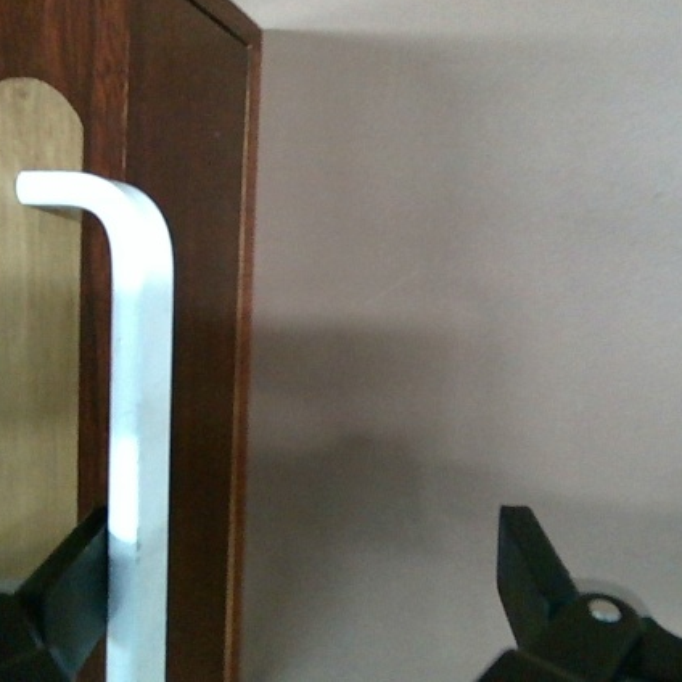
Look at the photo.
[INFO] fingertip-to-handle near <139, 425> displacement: left by 34mm; up by 40mm; back by 33mm
